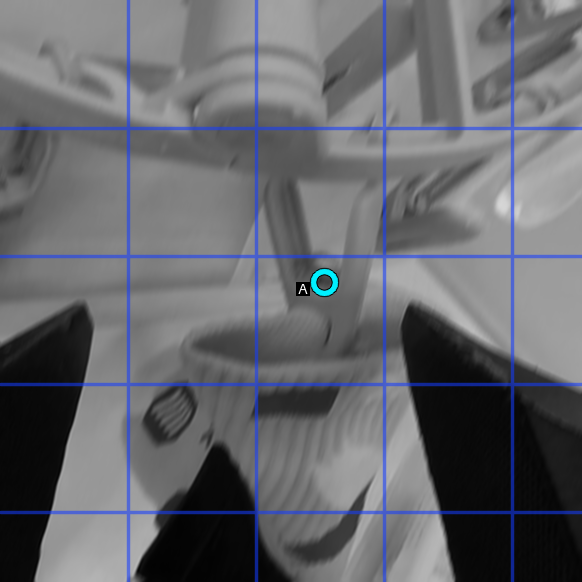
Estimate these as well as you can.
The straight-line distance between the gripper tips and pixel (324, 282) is 1.1 inches.
